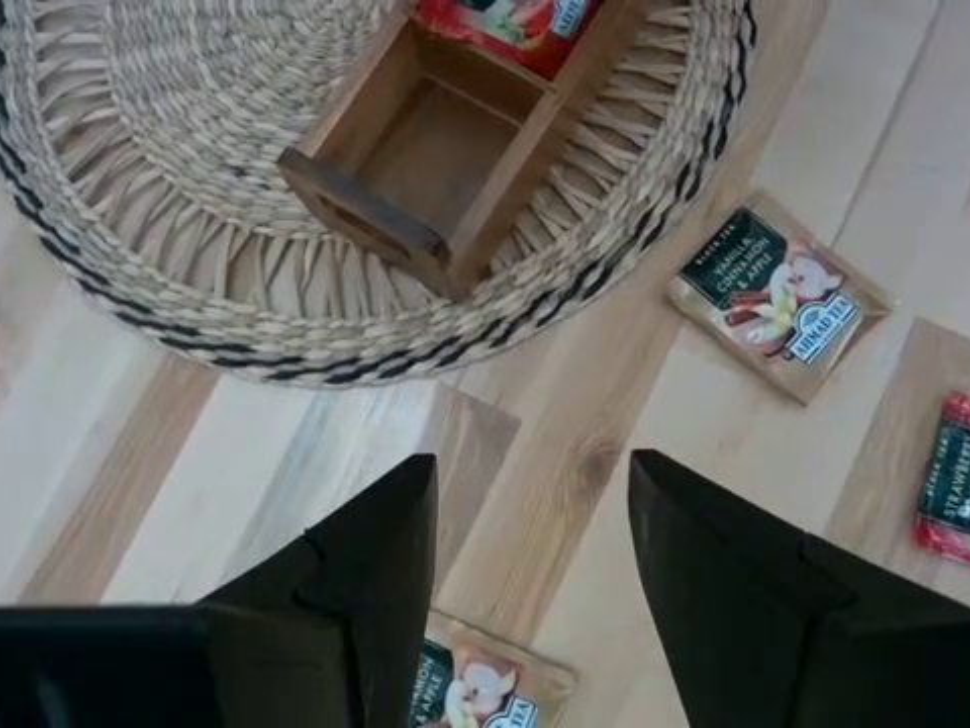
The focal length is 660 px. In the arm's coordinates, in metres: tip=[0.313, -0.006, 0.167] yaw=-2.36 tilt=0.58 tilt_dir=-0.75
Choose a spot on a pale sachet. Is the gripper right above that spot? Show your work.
Pale sachet: pixel (477, 696)
Going straight down, the gripper lands at: (515, 508)
Error right in the picture ≈ -0.016 m
Error up in the picture ≈ -0.076 m
Picture right, in the arm's axes = (cos(yaw), sin(yaw)) = (cos(-2.36), sin(-2.36)) = (-0.710, -0.704)
Picture up, in the arm's axes = (-sin(yaw), cos(yaw)) = (0.704, -0.710)
Move = error right * picture right + error up * picture up = -0.016 * (-0.710, -0.704) + (-0.076) * (0.704, -0.710) = (-0.042, 0.065) m
New position = tip + move = (0.313, -0.006) + (-0.042, 0.065) = (0.271, 0.059) m
Distance to move = sqrt((-0.042)^2 + 0.065^2) = 0.077 m
Lined up (within 0.02 m)? 0.077 >= 0.02, so no
